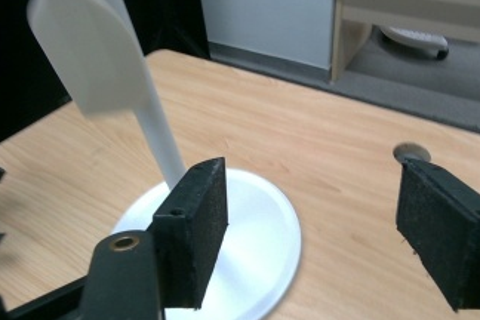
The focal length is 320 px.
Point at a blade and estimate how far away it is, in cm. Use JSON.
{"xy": [83, 45], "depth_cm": 16.8}
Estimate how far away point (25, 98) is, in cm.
131.8
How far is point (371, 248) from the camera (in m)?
0.341
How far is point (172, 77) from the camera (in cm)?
60.1
